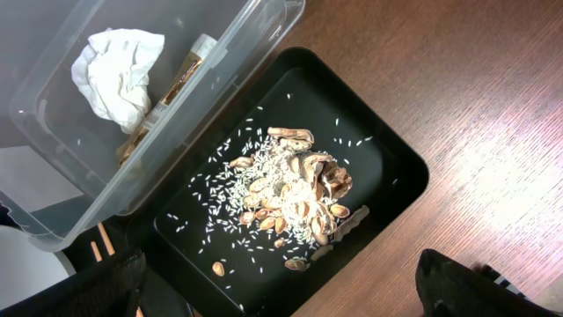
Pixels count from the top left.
- The camera defines the axes x forward, y left, z up. What's the position of the scraps relative to it in mm?
= (304, -21, -35)
- In mm, what is the displacement from the camera's optical center to the wrapper? Use the axes x forward, y left, z up.
= (295, 102, 85)
- Using a camera-centered coordinate system with x forward, y left, z up, where is the tissue, in mm?
= (276, 156, 90)
